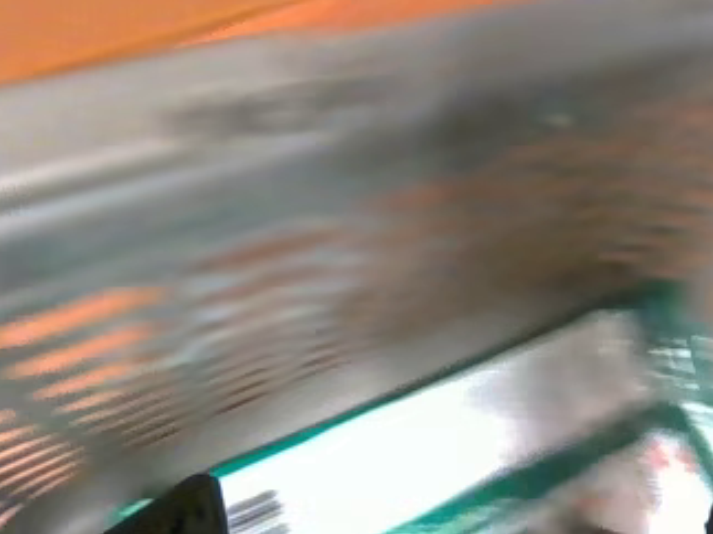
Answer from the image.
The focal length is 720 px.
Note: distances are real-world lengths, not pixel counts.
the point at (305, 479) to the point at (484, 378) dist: 4 inches.
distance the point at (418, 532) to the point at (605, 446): 4 inches.
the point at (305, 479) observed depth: 13 inches.
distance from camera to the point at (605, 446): 14 inches.
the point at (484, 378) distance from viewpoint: 14 inches.
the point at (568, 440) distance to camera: 14 inches.
